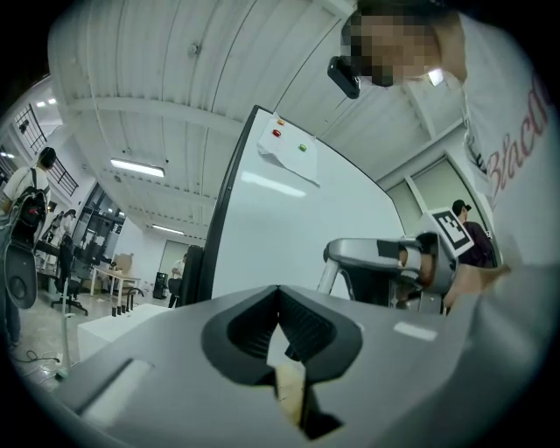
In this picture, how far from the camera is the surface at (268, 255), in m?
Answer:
0.207 m.
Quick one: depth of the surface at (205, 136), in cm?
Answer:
148.8 cm.
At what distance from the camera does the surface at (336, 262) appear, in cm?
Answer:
13.7 cm.
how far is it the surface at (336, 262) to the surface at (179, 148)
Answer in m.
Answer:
2.457 m.
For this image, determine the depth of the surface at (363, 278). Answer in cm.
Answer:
13.5 cm.
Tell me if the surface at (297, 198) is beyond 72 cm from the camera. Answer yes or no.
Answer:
No.
